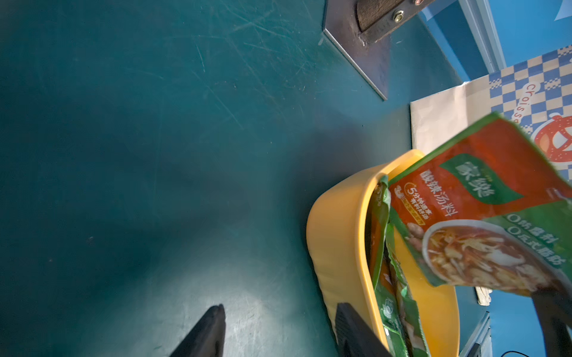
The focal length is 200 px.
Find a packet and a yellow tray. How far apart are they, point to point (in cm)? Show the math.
Packet: pixel (481, 212), depth ≈ 14.7 cm
Yellow tray: pixel (336, 218), depth ≈ 14.2 cm
Gap in the image plane ≈ 10.8 cm
Depth gap = 14.7 − 14.2 = 0.5 cm
Total distance = √(gap in the image plane² + depth gap²) = √(10.8² + 0.5²) = 10.8 cm
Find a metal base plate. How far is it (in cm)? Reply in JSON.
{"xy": [368, 57], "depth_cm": 25.1}
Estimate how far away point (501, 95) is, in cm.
26.3
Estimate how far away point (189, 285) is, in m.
0.123
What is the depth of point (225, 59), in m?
0.143
